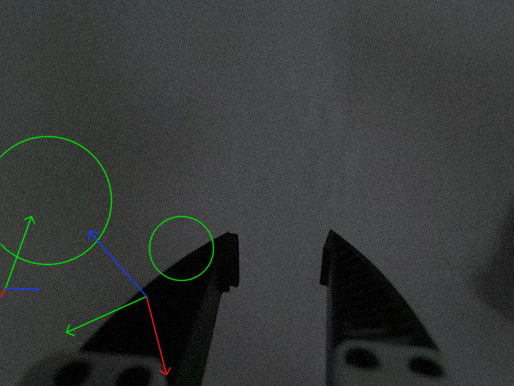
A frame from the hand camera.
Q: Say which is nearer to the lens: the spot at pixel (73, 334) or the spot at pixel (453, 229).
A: the spot at pixel (453, 229)
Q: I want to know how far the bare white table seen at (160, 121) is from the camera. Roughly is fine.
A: 25 cm
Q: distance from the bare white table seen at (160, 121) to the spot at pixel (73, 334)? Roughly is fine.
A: 17 cm
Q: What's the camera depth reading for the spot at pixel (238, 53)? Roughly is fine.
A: 23 cm
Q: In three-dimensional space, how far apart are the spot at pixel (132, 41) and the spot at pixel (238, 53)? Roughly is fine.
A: 7 cm
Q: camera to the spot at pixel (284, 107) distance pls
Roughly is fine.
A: 23 cm
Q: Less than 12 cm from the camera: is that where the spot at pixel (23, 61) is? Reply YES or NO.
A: NO
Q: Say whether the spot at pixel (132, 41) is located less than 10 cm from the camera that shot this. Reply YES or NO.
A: NO
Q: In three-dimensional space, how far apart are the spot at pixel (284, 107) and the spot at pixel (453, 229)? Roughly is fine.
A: 13 cm
